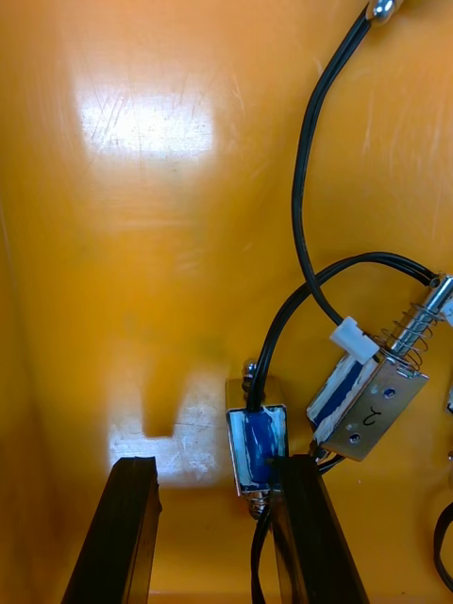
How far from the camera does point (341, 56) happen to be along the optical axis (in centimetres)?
7.9

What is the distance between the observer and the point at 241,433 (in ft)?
0.318

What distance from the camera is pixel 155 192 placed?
0.299ft

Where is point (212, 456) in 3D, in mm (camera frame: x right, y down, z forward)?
(-2, 51, 115)

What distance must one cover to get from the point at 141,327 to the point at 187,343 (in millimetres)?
14

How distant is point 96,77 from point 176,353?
0.071 m

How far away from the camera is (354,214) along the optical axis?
0.092 m

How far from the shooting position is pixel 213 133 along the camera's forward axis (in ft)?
0.284

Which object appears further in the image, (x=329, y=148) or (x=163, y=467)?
(x=163, y=467)

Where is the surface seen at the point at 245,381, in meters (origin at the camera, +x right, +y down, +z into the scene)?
(0.008, 0.024, 0.102)

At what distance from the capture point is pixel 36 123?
3.42 inches

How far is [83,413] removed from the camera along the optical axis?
0.111 metres

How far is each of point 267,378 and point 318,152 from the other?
6.1 centimetres

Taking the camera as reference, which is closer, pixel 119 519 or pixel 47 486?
pixel 119 519

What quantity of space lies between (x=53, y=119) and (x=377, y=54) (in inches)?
2.96

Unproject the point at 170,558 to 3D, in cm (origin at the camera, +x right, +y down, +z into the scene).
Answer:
(-1.7, 9.3, 12.9)

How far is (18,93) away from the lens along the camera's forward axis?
0.085m

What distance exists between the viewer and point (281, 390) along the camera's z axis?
0.104 m

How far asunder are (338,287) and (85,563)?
0.272ft

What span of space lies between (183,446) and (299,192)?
82mm
